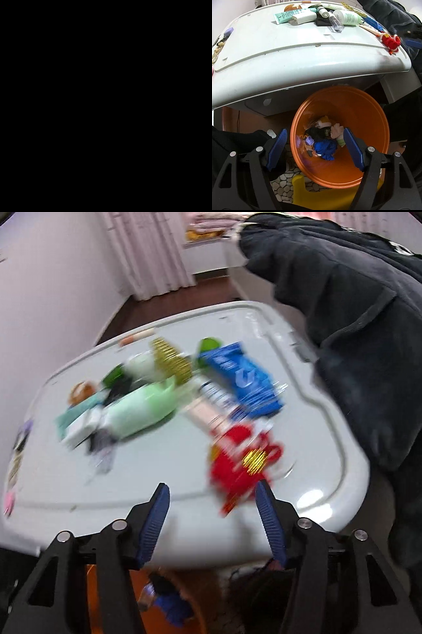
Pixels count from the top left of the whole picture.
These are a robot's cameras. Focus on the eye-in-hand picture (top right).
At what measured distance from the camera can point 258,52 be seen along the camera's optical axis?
132 mm

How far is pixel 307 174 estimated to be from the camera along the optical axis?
0.505ft

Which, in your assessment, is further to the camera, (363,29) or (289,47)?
(363,29)

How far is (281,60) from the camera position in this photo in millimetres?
134

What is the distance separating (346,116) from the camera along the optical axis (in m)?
0.358

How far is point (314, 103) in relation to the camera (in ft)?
0.776

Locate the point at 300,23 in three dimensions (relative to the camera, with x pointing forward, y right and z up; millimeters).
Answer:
(177, -38, 196)

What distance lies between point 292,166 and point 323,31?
0.509 meters

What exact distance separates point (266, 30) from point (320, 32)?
125 mm

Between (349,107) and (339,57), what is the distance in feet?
0.640

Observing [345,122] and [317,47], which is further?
[345,122]

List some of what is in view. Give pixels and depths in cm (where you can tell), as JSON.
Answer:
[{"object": "yellow stool", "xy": [302, 190]}, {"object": "orange bin", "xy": [363, 113], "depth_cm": 27.6}, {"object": "cord", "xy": [215, 53]}]

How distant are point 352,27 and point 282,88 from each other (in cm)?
25.5

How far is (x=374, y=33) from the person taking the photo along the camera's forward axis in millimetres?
210

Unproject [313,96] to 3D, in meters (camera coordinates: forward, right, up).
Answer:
(0.205, -0.007, 0.017)

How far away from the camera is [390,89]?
41.3 centimetres

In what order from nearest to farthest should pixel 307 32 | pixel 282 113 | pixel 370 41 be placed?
1. pixel 307 32
2. pixel 370 41
3. pixel 282 113

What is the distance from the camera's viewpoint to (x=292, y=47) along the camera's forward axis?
0.146m
